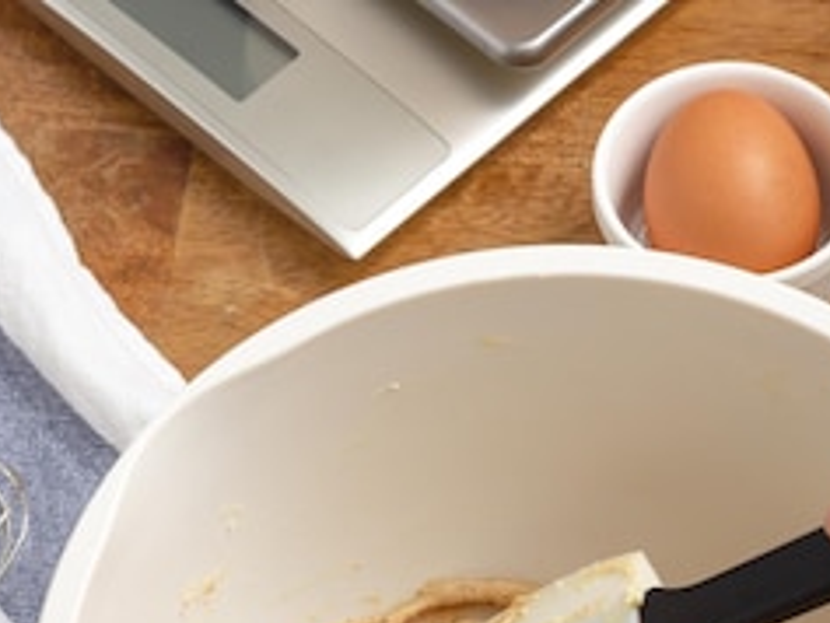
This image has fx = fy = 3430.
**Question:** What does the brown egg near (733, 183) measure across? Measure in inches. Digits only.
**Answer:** 1.8

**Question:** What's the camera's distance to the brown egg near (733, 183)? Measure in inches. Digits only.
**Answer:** 35.6

